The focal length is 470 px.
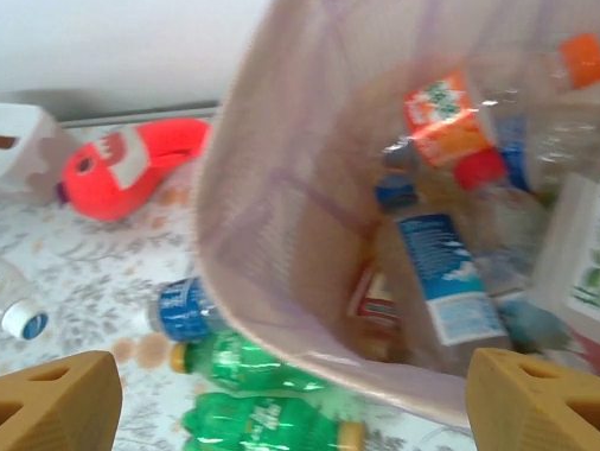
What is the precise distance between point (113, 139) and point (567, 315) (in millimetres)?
518

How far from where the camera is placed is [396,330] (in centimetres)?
34.4

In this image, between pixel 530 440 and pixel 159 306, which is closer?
pixel 530 440

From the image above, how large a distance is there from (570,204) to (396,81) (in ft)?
0.462

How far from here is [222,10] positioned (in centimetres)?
54.4

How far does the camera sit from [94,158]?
1.819 feet

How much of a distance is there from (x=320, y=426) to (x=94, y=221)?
42.6 centimetres

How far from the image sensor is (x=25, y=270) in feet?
2.117

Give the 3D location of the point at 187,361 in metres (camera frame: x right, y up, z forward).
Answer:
(-0.111, -0.134, 0.465)

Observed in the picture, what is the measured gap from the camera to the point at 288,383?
0.423m

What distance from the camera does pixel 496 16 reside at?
0.279 metres

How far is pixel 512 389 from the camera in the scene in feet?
0.256

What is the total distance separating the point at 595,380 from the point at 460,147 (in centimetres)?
24.1

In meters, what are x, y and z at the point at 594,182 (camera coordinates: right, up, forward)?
(0.162, 0.024, 0.257)

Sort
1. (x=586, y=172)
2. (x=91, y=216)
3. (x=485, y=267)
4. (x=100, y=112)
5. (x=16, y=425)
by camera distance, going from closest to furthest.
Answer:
(x=16, y=425) < (x=586, y=172) < (x=485, y=267) < (x=91, y=216) < (x=100, y=112)

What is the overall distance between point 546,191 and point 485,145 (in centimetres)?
5.1

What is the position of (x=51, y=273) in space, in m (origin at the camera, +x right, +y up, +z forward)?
(-0.337, -0.065, 0.628)

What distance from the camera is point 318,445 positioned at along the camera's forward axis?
392mm

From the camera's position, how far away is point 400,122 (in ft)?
1.090

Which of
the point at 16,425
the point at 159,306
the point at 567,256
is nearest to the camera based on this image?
the point at 16,425

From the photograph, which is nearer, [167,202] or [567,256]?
[567,256]

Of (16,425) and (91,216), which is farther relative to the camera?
(91,216)

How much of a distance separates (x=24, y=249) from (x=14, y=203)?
9.8cm
